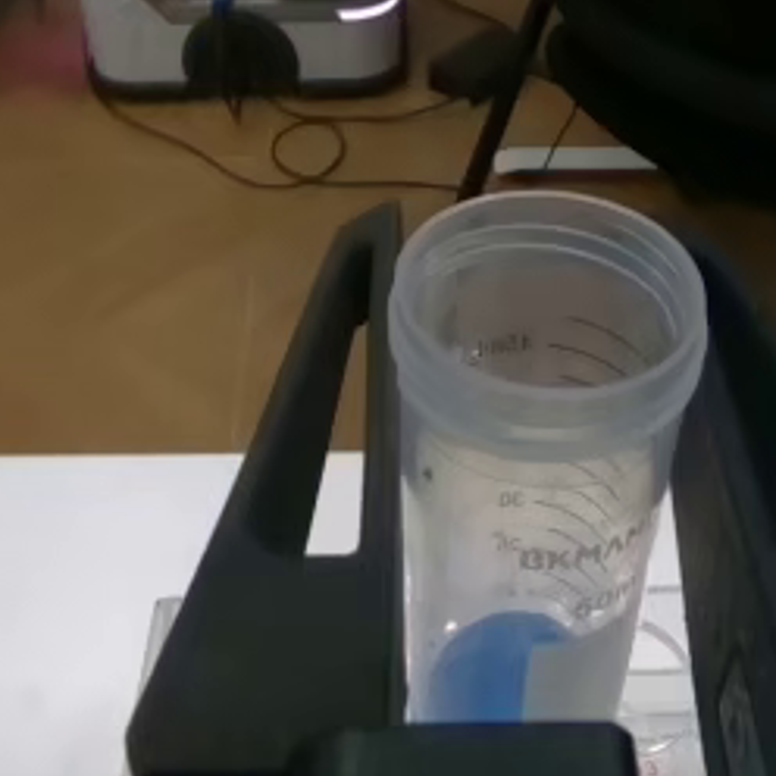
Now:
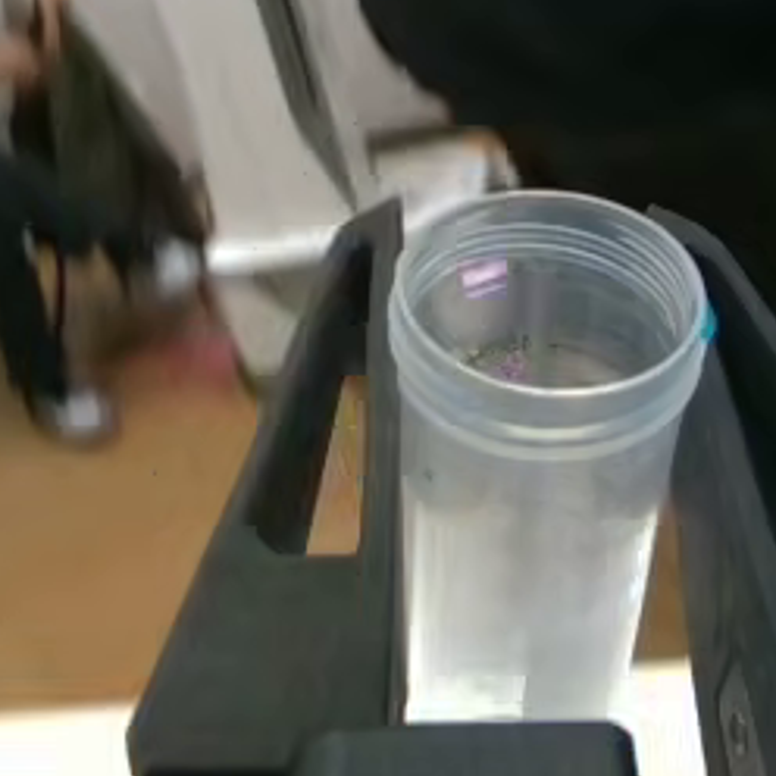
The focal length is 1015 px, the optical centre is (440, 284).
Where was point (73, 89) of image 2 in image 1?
out of view
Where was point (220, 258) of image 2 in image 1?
out of view
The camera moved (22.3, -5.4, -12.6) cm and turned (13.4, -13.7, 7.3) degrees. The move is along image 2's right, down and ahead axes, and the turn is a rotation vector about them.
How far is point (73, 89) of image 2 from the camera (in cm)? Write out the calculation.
Match in image 1: out of view, so can't triangulate
Estimated depth ≈ 218.5 cm
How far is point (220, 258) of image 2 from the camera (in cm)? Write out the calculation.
Match in image 1: out of view, so can't triangulate
Estimated depth ≈ 197.4 cm
